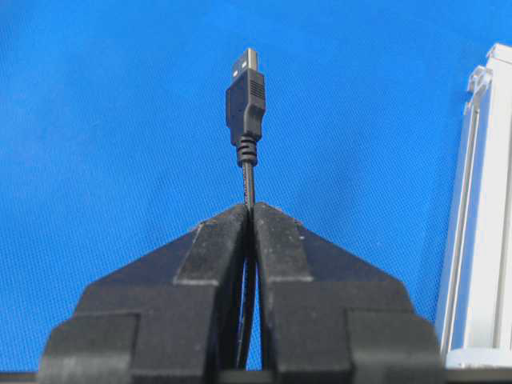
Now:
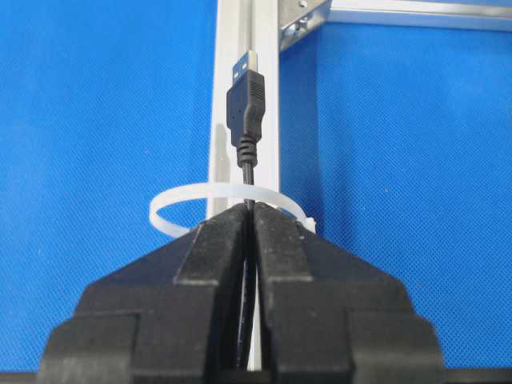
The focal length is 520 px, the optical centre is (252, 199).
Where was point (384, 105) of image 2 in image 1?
out of view
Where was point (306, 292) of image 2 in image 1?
on the gripper
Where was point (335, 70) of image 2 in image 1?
out of view
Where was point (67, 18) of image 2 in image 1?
[316, 62]
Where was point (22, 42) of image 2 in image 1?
[270, 75]
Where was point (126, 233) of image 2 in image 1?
hidden
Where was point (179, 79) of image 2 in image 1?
[423, 160]
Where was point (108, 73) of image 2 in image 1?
[352, 133]
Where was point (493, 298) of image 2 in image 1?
out of view
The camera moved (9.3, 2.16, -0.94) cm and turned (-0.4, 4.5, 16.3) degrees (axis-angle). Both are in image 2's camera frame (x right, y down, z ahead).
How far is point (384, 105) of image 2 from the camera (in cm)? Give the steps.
In image 1: out of view, so can't triangulate
Depth by eye ≈ 26.9 cm
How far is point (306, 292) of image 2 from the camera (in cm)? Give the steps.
In image 1: it moves with the camera, so can't triangulate
Depth by eye ≈ 7.8 cm
